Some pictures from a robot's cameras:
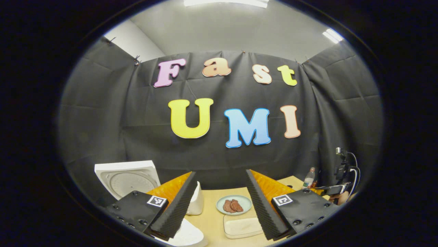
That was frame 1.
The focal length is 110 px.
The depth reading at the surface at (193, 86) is 870 mm.
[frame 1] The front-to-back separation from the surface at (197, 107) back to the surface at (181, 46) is 890 mm.
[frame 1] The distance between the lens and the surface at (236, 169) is 815 mm.
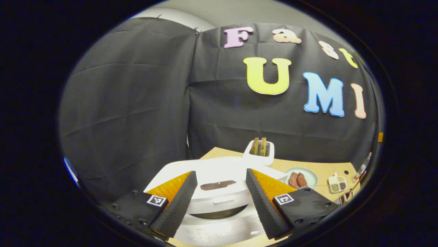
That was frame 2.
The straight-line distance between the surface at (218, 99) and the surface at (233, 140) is 400 mm.
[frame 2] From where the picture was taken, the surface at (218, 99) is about 869 mm away.
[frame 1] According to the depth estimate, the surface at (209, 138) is 831 mm from the camera.
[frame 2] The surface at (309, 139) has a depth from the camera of 591 mm.
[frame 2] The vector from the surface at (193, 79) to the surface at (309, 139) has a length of 1126 mm.
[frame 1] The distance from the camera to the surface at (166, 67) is 876 mm.
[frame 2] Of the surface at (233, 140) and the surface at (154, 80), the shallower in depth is the surface at (154, 80).
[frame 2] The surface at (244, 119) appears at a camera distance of 809 mm.
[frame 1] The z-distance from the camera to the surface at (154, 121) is 808 mm.
